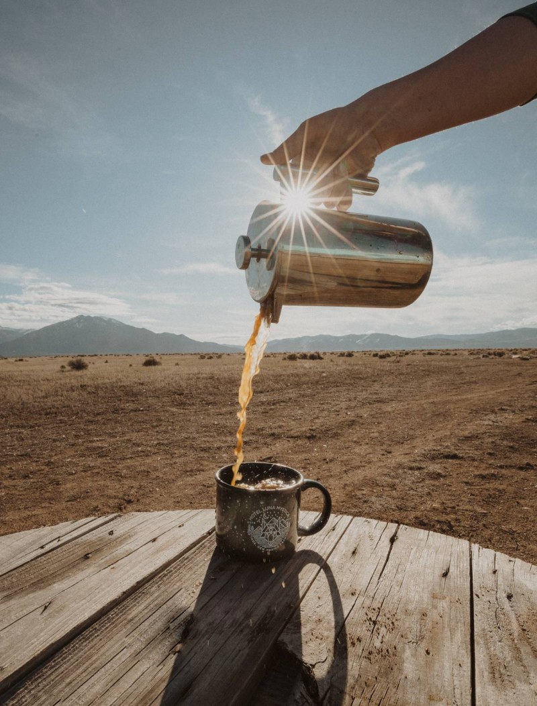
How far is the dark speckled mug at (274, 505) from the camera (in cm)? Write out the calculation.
Edge pixels: (215, 511), (331, 511)
Physical span ≈ 14.0 cm
Span in the image = 331 − 215 = 116 px
Focal length ≈ 490 px
Depth = focal length × physical span ÷ span in the image = 490 × 14.0 ÷ 116 = 59.1 cm
